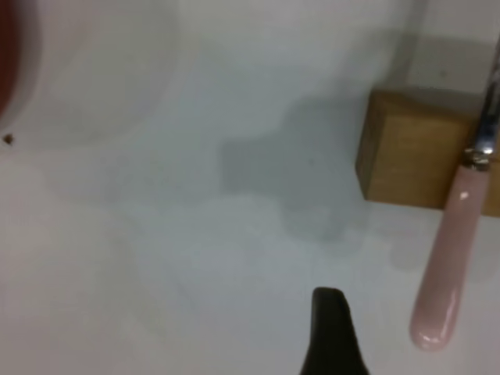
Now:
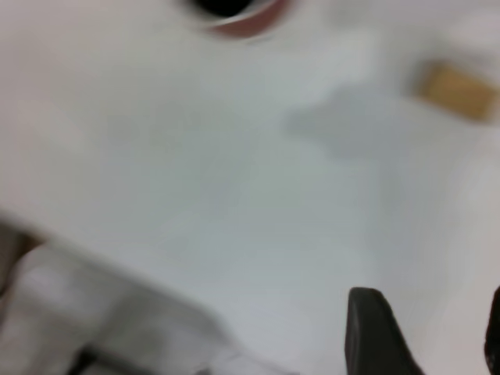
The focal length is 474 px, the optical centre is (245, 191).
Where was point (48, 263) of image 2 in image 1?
out of view
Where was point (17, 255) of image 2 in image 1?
out of view
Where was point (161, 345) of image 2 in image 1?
out of view
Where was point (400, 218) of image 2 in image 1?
[408, 364]
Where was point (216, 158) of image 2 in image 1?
[54, 331]
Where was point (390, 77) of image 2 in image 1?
[312, 135]
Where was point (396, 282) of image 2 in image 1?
out of view
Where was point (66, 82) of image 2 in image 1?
out of view
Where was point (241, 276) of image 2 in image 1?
out of view
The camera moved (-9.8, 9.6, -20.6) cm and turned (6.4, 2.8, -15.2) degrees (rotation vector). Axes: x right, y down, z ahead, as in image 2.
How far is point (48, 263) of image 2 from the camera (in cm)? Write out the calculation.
Same point in image 1: out of view, so can't triangulate
Depth ≈ 49.2 cm
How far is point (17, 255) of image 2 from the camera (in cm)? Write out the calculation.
Same point in image 1: out of view, so can't triangulate
Depth ≈ 49.4 cm
